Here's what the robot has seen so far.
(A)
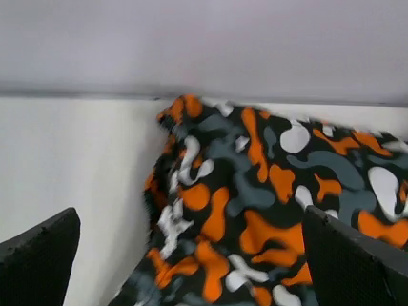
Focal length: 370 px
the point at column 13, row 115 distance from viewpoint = 31 cm
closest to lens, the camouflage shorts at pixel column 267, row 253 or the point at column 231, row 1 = the point at column 231, row 1
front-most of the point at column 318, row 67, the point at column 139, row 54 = the point at column 139, row 54
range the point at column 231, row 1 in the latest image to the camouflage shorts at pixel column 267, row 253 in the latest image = 21 cm
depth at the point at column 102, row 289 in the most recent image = 30 cm
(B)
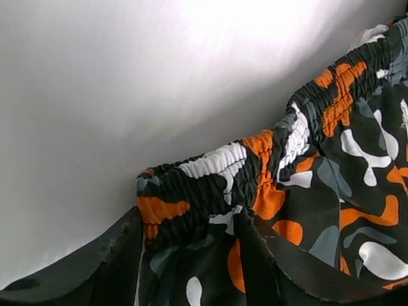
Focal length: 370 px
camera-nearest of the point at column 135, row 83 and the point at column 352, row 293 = the point at column 352, row 293
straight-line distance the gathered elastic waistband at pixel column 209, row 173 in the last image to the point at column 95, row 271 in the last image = 6 cm
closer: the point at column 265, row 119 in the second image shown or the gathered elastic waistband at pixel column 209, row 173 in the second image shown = the gathered elastic waistband at pixel column 209, row 173 in the second image shown
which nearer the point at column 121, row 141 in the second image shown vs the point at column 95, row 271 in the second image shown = the point at column 95, row 271 in the second image shown
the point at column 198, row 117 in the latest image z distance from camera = 16 cm
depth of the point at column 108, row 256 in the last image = 9 cm
